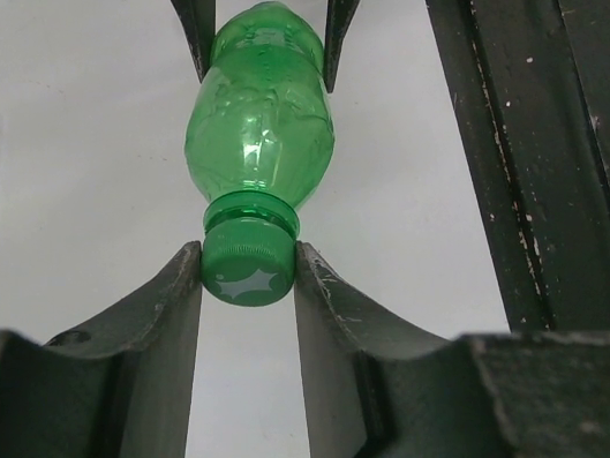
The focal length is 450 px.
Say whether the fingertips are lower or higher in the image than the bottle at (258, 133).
lower
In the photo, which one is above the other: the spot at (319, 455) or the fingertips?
the fingertips
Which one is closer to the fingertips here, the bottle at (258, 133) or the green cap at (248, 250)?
the green cap
